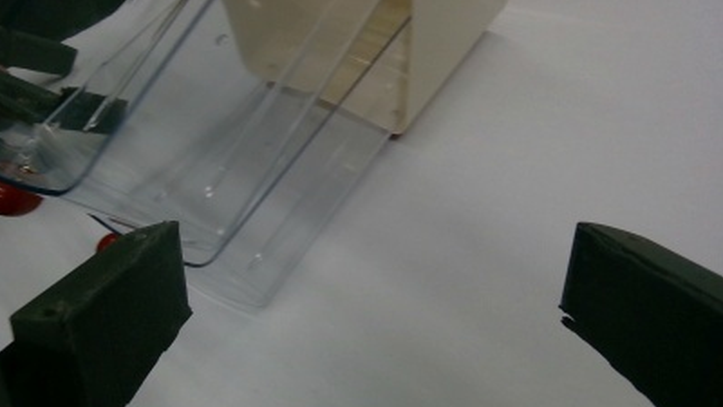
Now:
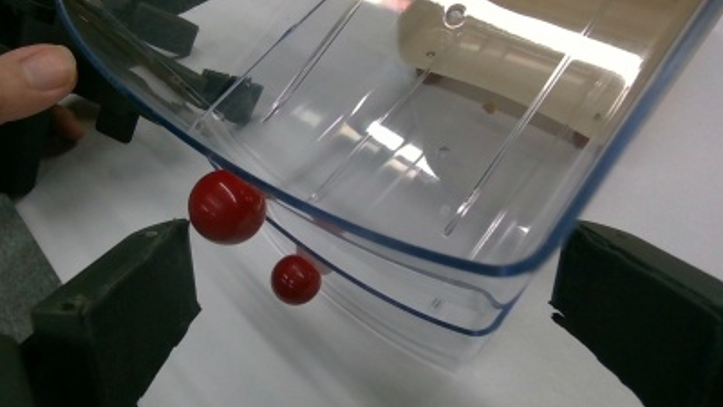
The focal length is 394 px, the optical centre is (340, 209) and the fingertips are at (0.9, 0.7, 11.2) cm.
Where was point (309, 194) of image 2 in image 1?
[159, 191]
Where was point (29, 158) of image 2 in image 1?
out of view
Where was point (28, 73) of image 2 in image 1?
out of view
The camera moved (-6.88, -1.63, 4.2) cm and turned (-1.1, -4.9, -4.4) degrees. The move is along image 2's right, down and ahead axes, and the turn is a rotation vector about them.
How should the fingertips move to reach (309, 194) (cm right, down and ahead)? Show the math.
In image 1: (159, 191)
Lens distortion: small
Corrected for the turn = (159, 191) rotated by (1.1, 4.9, 4.4) degrees = (200, 172)
Disparity in x = 200 - 309 = -109 px
Pixels from centre = 200 - 340 = -140 px
Depth = (focal length * move right - pixels from centre * move ahead) / disparity = (394 * (-6.88) - (-140) * 4.2) / (-109) = (-2710.72 - (-588)) / (-109) = -2122.72 / (-109) = 19.5 cm
Right of the camera = (x - centre x) * depth / focal length = (309 - 340) * 19.5 / 394 = -1.5 cm
Down from the camera = (y - centre y) * depth / focal length = (194 - 209) * 19.5 / 394 = -0.7 cm
From the fingertips = (right, down, depth) - fingertips = (-1.5, -0.7, 19.5) - (0.9, 0.7, 11.2) = (-2.4, -1.4, 8.3) cm
Between the fingers? no
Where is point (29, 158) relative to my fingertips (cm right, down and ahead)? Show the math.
In image 1: out of view, so can't triangulate
Depth ≈ 20.8 cm
Right of the camera ≈ -16.6 cm
Down from the camera ≈ -2.7 cm
From the fingertips = (right, down, depth) - fingertips = (-16.6, -2.7, 20.8) - (0.9, 0.7, 11.2) = (-17.5, -3.4, 9.6) cm
Between the fingers? no
